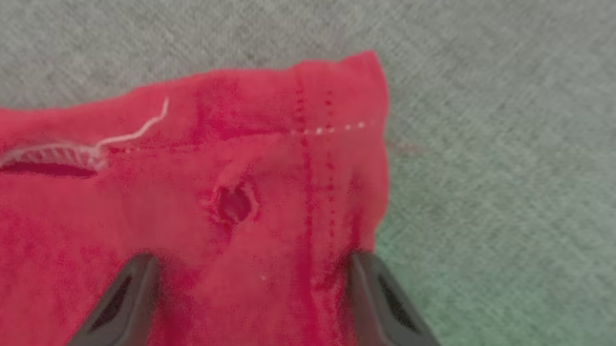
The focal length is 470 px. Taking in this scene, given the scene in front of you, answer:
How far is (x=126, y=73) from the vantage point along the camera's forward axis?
0.114m

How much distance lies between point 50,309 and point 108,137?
42 mm

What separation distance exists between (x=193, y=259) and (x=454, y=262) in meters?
0.060

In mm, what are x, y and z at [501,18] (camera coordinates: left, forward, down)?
(-48, 128, -39)

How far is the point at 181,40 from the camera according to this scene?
0.116m

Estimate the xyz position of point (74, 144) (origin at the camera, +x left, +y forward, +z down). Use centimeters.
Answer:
(5.5, 10.6, -0.7)

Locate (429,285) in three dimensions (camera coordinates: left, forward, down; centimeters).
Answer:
(-2.7, 11.1, 2.6)

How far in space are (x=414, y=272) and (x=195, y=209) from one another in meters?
0.052

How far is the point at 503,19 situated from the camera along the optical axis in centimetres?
12.8

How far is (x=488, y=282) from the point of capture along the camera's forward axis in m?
0.113

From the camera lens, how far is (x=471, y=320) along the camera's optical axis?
4.37 inches

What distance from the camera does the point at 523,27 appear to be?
12.8 cm

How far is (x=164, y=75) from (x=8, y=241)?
0.055 m

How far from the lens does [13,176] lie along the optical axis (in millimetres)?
103

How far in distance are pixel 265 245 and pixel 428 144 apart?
46 millimetres

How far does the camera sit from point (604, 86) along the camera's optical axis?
0.128m

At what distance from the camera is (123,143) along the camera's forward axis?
0.107m

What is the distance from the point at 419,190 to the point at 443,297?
0.025 metres
